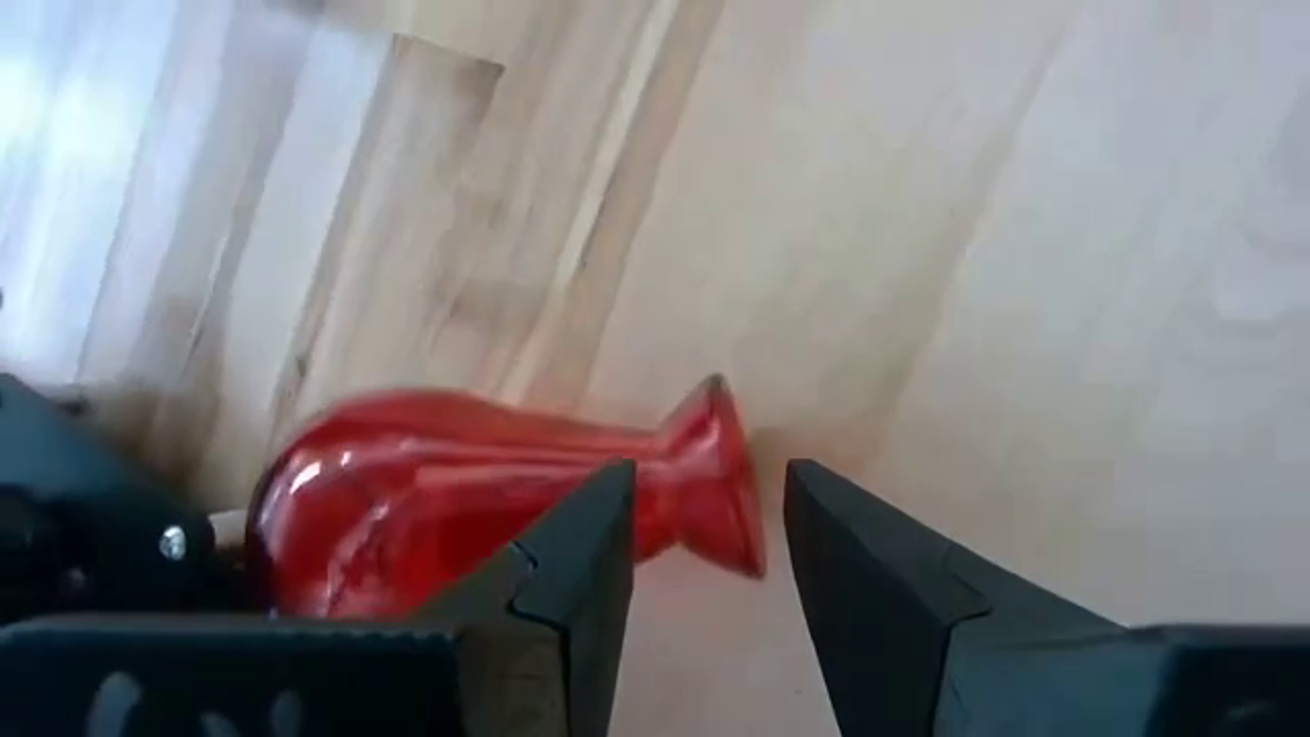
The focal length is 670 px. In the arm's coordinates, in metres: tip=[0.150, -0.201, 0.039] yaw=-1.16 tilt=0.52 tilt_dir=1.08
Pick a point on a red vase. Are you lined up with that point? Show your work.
Red vase: at (416, 478)
Going straight down, the gripper lands at: (749, 477)
Error right in the image: about -0.069 m
Error up in the image: about -0.001 m
Image right, in the arm's axes = (cos(yaw), sin(yaw)) = (cos(-1.16), sin(-1.16)) = (0.399, -0.917)
Image up, in the arm's axes = (-sin(yaw), cos(yaw)) = (0.917, 0.399)
Move = error right * image right + error up * image up = -0.069 * (0.399, -0.917) + (-0.001) * (0.917, 0.399) = (-0.028, 0.063) m
New position = tip + move = (0.150, -0.201) + (-0.028, 0.063) = (0.122, -0.138) m
Length of the move = sqrt((-0.028)^2 + 0.063^2) = 0.069 m
Lined up (within 0.02 m)? 0.069 >= 0.02, so no
